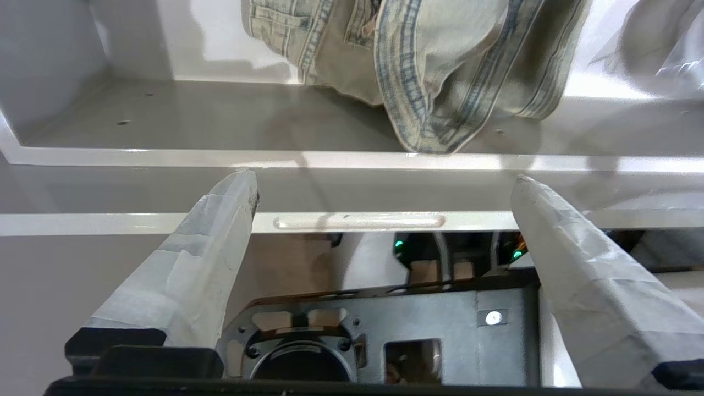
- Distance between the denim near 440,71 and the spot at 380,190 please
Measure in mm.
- The distance of the denim near 440,71 from the spot at 380,190 is about 95 mm.
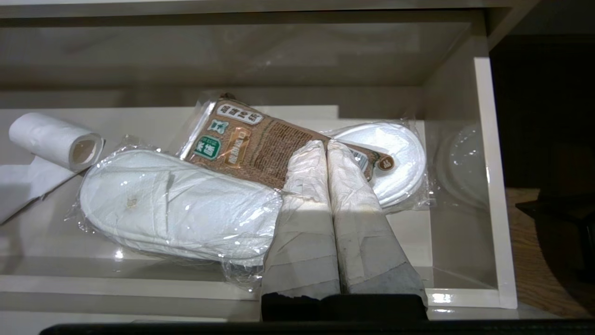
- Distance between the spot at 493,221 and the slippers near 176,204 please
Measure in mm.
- The distance of the spot at 493,221 from the slippers near 176,204 is about 320 mm.
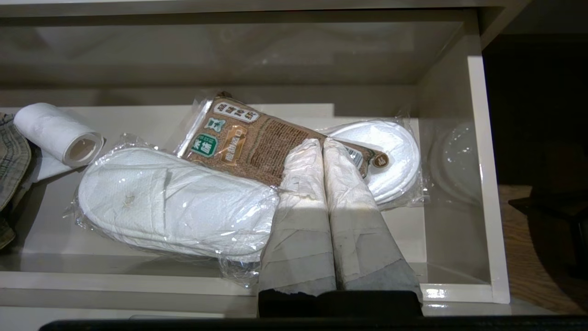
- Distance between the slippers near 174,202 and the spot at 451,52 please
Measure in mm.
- The distance of the slippers near 174,202 from the spot at 451,52 is about 356 mm.
